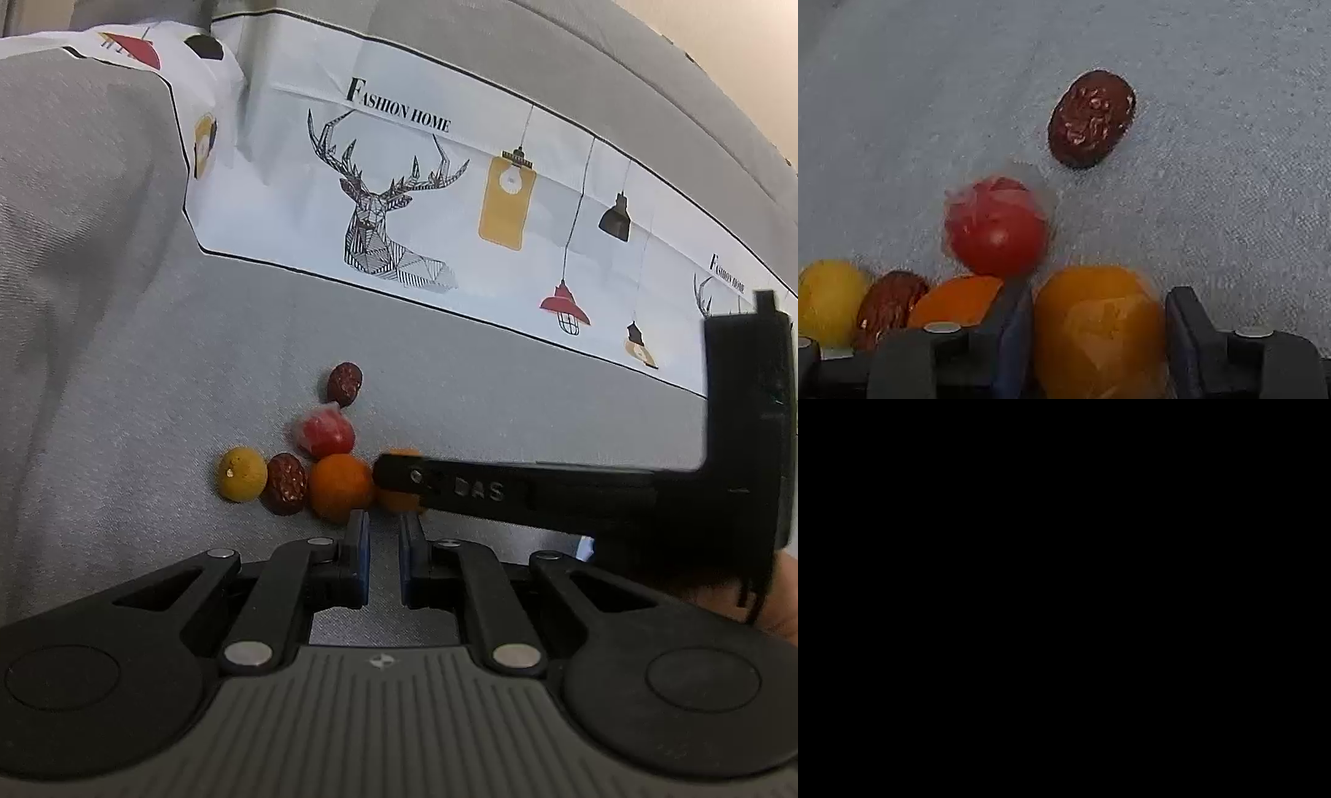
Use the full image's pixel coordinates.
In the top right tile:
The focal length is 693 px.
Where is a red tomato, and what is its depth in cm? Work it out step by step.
Pixel: (999, 227)
Endpoints: (944, 228), (1049, 228)
Size in the image = 1049 − 944 = 105 px
Actual size ≈ 3.1 cm
Depth = focal length × actual size / size in the image = 693 × 3.1 / 105 = 20.5 cm
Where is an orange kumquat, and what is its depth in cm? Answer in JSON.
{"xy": [1101, 341], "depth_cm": 14.5}
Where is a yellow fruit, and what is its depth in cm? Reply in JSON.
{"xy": [828, 300], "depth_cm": 19.5}
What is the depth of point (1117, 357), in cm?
14.4
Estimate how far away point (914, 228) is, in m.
0.230
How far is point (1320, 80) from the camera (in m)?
0.220
